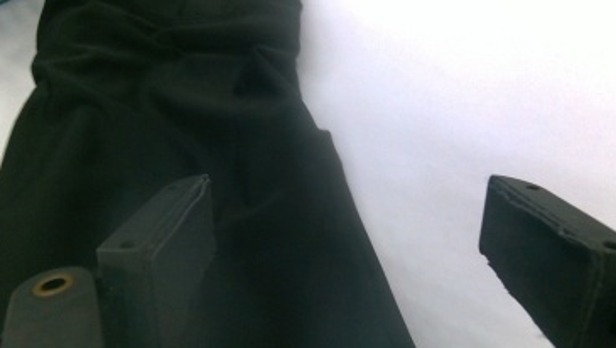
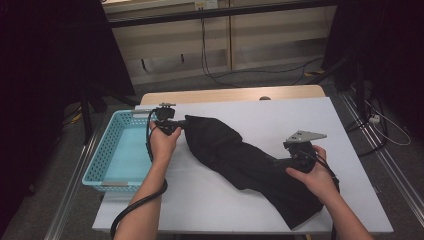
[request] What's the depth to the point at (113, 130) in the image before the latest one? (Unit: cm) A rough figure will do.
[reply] The estimated depth of the point at (113, 130) in the image before the latest one from the camera is 20 cm.
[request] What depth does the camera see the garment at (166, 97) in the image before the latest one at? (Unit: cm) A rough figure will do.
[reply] The garment at (166, 97) in the image before the latest one sits 21 cm from the camera.
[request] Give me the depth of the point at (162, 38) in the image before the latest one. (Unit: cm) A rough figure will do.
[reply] From where the picture was taken, the point at (162, 38) in the image before the latest one is about 24 cm away.
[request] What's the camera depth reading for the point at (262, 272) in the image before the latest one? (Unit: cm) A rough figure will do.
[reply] The distance from the camera to the point at (262, 272) in the image before the latest one is 15 cm.
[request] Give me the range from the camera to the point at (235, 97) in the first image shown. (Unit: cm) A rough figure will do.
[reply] The camera sees the point at (235, 97) in the first image shown at a depth of 21 cm.
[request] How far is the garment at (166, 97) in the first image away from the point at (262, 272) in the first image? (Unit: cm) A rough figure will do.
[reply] Taking depth into account, the garment at (166, 97) in the first image and the point at (262, 272) in the first image are 12 cm apart.
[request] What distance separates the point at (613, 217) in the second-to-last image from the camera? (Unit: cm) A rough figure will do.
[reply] The camera's distance to the point at (613, 217) in the second-to-last image comes out to 16 cm.
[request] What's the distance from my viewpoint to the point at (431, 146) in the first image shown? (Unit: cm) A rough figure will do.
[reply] In camera coordinates, the point at (431, 146) in the first image shown has a depth of 19 cm.
